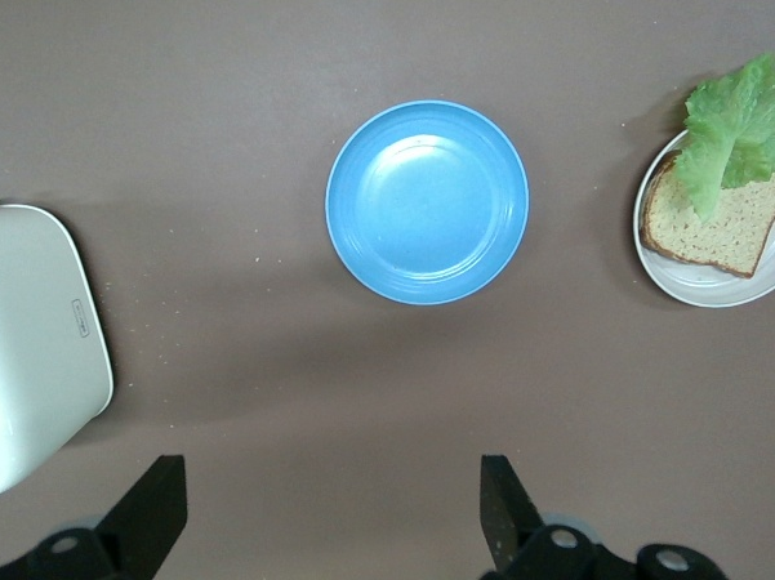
Query: Are both of these false from the camera's view: 'the white toaster is right of the gripper' and 'the gripper is left of the white toaster'? Format: JSON
Result: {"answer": "yes"}
Query: If you push the white toaster toward the centre of the photo, on which side of it are you, right or left? Format: JSON
Result: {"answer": "left"}
